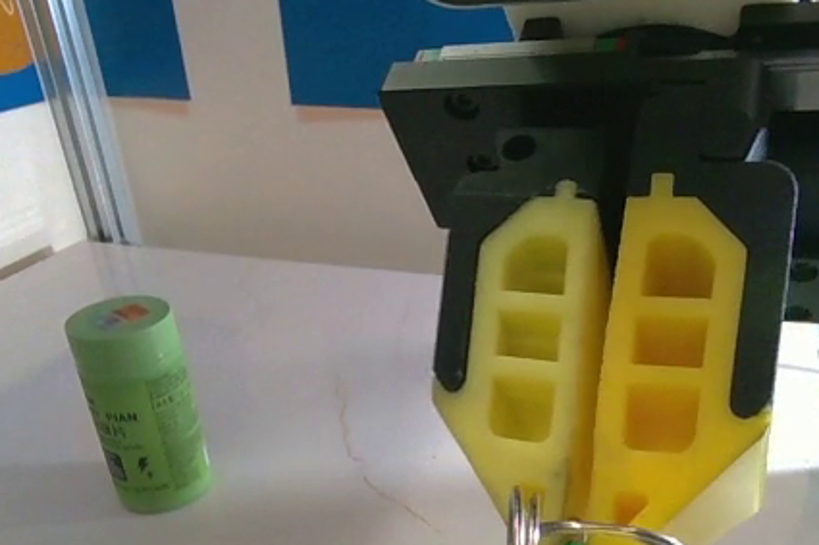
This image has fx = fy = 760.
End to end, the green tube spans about 0.115m.
